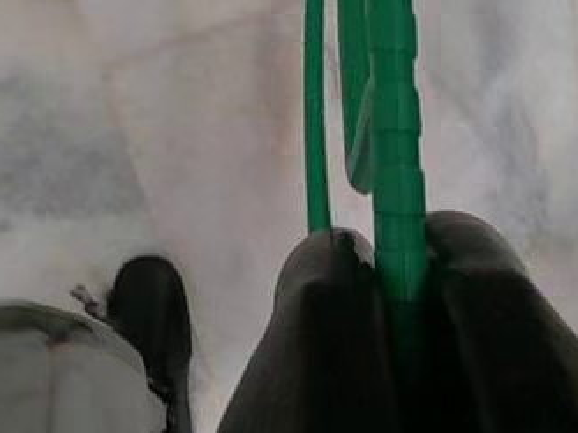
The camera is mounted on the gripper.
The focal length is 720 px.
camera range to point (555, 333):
6.7cm
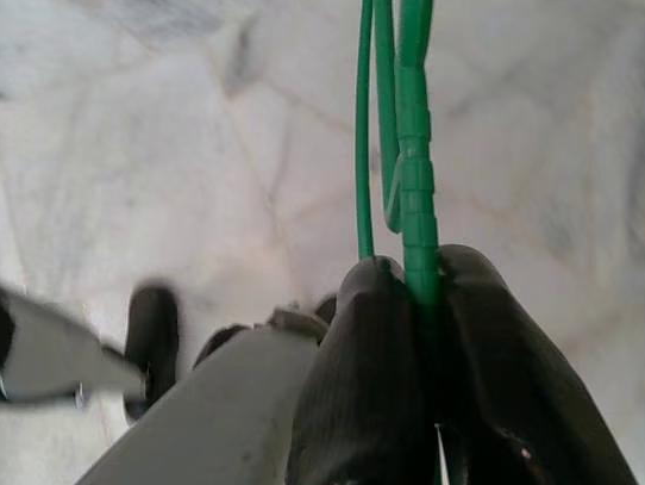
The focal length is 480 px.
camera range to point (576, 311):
60.6cm
